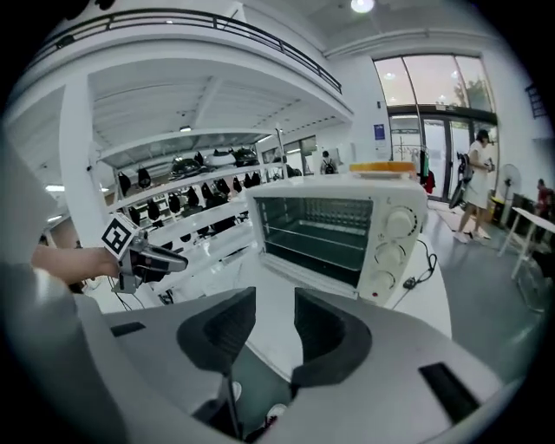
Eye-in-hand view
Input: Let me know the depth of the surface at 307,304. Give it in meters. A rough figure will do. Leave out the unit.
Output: 0.08
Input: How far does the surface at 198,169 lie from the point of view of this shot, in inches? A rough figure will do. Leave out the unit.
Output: 42
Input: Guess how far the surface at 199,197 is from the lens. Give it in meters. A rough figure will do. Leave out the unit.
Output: 1.55
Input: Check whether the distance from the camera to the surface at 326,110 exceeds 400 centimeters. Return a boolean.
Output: False
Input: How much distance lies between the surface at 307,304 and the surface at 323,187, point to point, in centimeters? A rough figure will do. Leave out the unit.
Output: 20
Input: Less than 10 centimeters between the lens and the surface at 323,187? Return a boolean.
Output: False
